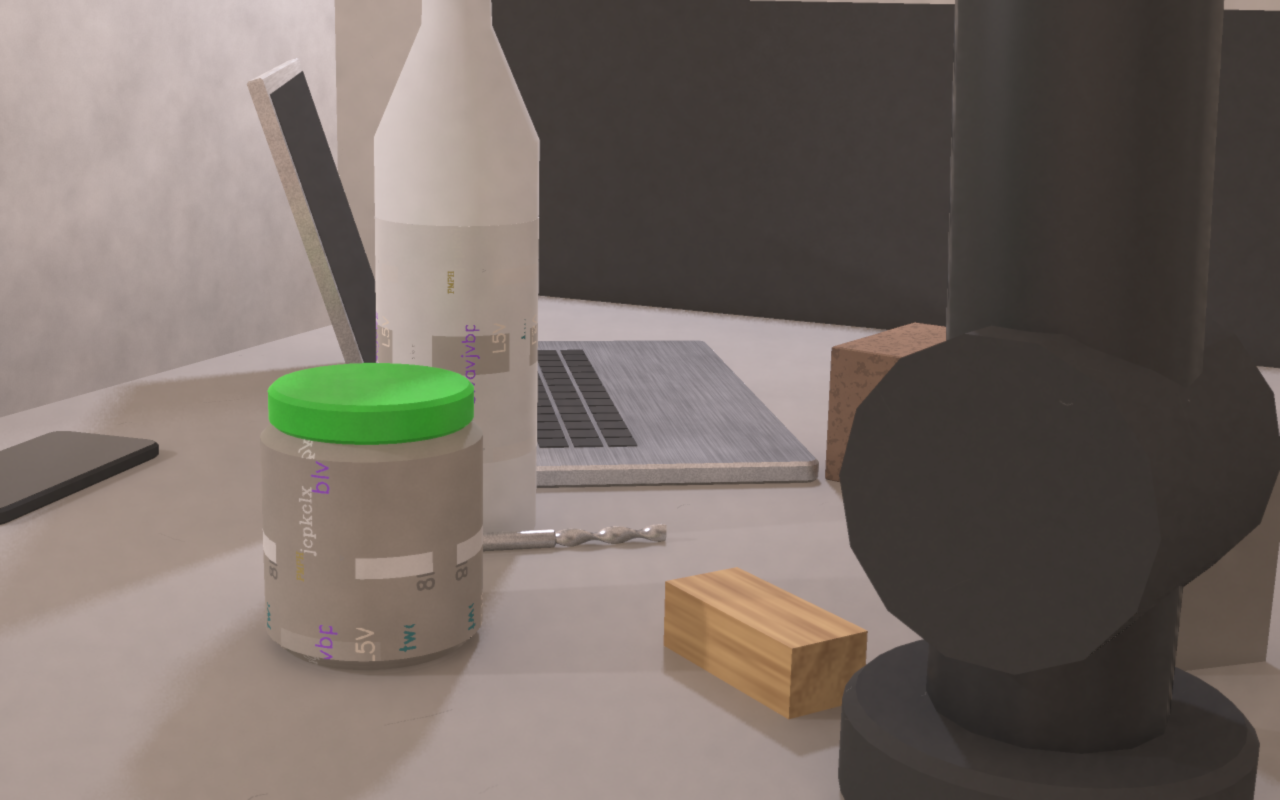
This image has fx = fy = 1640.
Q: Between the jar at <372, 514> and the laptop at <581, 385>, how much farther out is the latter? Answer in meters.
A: 0.445 metres, approximately.
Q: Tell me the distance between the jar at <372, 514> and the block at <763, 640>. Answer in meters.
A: I get 0.150 metres.
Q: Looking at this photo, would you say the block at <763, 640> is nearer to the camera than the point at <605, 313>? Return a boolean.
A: true
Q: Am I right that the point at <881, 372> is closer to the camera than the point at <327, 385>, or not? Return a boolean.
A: false
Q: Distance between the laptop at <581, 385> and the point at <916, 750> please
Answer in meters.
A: Straight line: 0.586 metres.
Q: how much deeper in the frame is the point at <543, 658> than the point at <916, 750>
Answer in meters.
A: 0.153 metres, approximately.
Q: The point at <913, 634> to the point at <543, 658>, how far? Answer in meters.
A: Estimated: 0.153 metres.
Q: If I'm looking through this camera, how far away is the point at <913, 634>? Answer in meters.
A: Somewhere near 0.671 metres.
